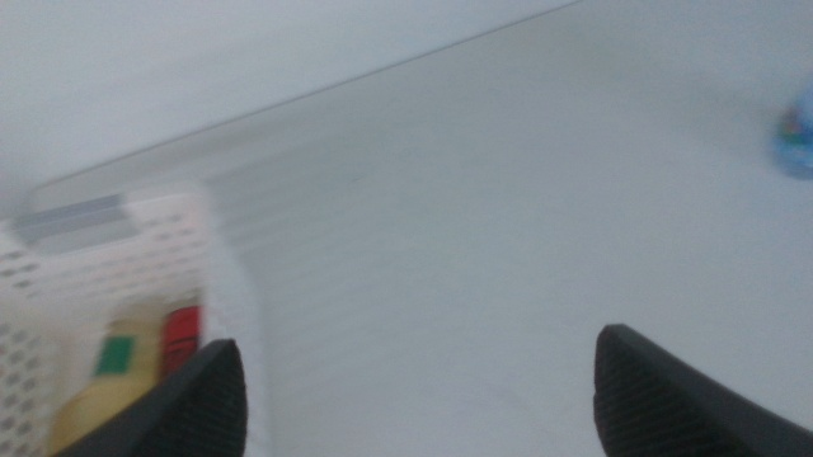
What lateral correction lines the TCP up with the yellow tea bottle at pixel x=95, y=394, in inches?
left by 8.4 inches
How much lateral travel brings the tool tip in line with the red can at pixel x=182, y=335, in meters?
left by 0.174 meters
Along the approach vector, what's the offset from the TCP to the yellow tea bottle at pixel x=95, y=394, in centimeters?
22.5 centimeters
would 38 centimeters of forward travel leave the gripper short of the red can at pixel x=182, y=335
no
